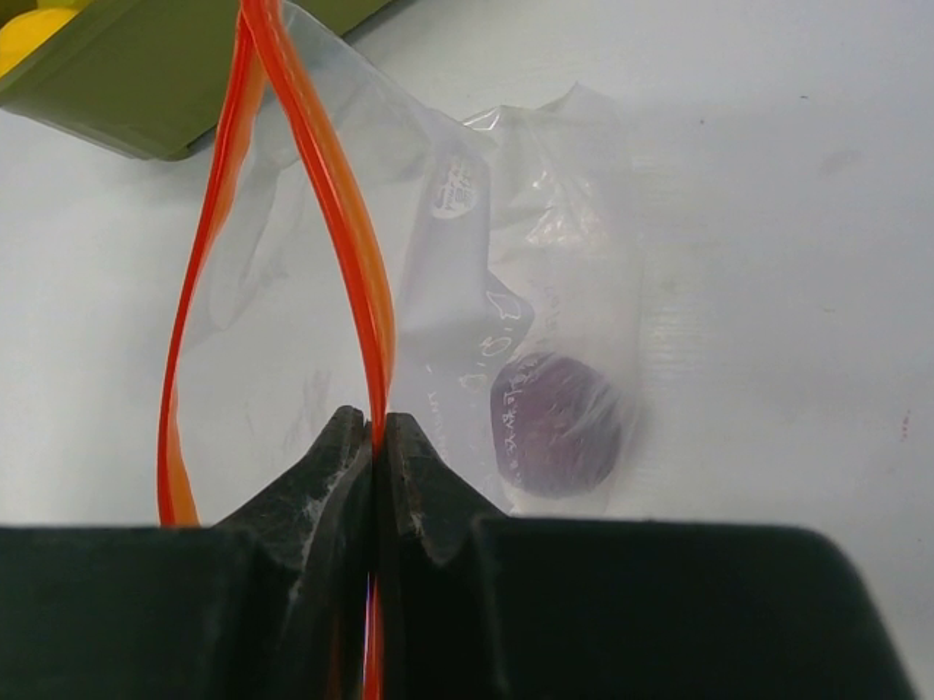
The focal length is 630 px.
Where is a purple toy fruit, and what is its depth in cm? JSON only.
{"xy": [555, 397], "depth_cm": 36.4}
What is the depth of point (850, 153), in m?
0.339
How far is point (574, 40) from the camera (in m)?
0.405
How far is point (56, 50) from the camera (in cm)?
34.9
